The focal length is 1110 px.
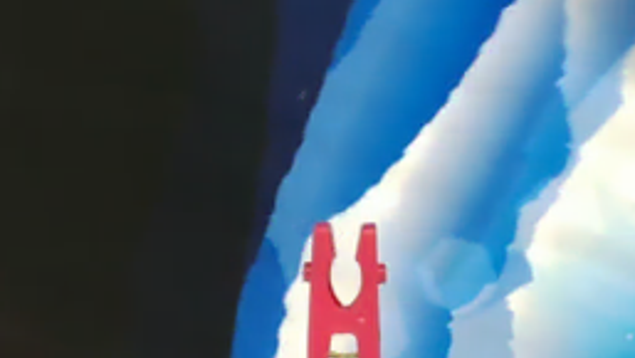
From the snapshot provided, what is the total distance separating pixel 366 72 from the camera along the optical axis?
15.03 inches

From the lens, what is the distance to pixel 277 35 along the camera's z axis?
380mm

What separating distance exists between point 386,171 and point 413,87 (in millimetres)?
31

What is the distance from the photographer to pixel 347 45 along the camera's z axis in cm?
38.1

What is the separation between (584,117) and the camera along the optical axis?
0.384 metres

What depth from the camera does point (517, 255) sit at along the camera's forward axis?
1.281ft

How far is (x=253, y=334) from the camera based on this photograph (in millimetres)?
393

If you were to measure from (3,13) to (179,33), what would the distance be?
0.059 metres

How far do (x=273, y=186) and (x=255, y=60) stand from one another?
0.144 ft

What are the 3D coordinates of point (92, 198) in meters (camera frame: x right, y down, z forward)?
(-0.077, 0.007, 0.386)

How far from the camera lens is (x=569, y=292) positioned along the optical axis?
1.287ft

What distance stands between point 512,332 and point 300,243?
0.081 m

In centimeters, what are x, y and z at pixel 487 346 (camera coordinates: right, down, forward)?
(6.0, 5.9, 39.5)

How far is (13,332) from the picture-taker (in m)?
0.392

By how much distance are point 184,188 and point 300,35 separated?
66mm

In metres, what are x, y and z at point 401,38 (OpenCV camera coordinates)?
(0.029, -0.048, 0.380)

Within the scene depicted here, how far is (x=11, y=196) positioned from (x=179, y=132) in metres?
0.061

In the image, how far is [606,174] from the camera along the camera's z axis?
0.387m
